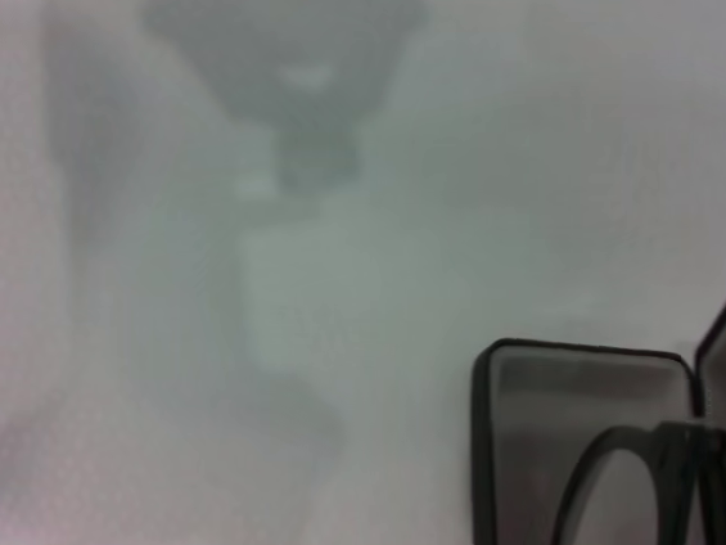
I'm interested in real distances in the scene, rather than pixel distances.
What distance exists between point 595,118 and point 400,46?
0.075m

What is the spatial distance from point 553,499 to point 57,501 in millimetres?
145

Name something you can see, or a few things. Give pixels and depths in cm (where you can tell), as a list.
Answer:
- glasses (641, 481)
- case (584, 393): 25.1 cm

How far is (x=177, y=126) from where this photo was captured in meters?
0.258

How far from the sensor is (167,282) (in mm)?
242

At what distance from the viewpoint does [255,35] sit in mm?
271

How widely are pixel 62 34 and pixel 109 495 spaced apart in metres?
0.150

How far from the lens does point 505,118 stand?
0.278 m

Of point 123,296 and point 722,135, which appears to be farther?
point 722,135

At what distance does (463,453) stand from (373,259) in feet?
0.223

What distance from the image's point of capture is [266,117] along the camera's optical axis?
0.264 meters

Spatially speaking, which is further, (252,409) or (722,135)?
(722,135)

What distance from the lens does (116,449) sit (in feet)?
0.736

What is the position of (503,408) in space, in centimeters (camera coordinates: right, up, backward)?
(4.4, -4.3, -24.5)

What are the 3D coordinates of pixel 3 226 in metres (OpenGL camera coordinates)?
(-0.109, 0.014, -0.238)

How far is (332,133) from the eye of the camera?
0.266m

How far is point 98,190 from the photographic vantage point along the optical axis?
0.809 ft
